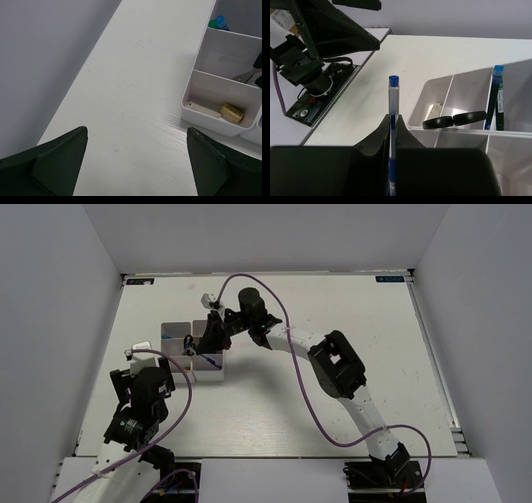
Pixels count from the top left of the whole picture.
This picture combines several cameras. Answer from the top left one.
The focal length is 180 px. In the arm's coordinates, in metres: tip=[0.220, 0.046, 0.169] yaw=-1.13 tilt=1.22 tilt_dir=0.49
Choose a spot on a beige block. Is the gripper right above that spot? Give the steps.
Beige block: pixel (231, 112)
Spot straight below the gripper: (155, 152)
Gap right in the image ≈ 0.122 m
Gap up in the image ≈ 0.054 m
Image right, in the arm's axes = (cos(yaw), sin(yaw)) = (cos(-1.13), sin(-1.13)) = (0.427, -0.904)
Image up, in the arm's axes = (-sin(yaw), cos(yaw)) = (0.904, 0.427)
Move = gap right * image right + gap up * image up = 0.122 * (0.427, -0.904) + 0.054 * (0.904, 0.427) = (0.101, -0.087) m
Target = tip + move = (0.220, 0.046) + (0.101, -0.087) = (0.321, -0.041) m
Distance to move = sqrt(0.101^2 + (-0.087)^2) = 0.133 m
Lined up (within 0.02 m)? 0.133 >= 0.02, so no
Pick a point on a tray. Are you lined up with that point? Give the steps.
Tray: pixel (210, 124)
Spot straight below the gripper: (155, 152)
Gap right in the image ≈ 0.086 m
Gap up in the image ≈ 0.035 m
Image right, in the arm's axes = (cos(yaw), sin(yaw)) = (cos(-1.13), sin(-1.13)) = (0.427, -0.904)
Image up, in the arm's axes = (-sin(yaw), cos(yaw)) = (0.904, 0.427)
Move = gap right * image right + gap up * image up = 0.086 * (0.427, -0.904) + 0.035 * (0.904, 0.427) = (0.068, -0.063) m
Target = tip + move = (0.220, 0.046) + (0.068, -0.063) = (0.288, -0.017) m
Distance to move = sqrt(0.068^2 + (-0.063)^2) = 0.093 m
Lined up (within 0.02 m)? 0.093 >= 0.02, so no
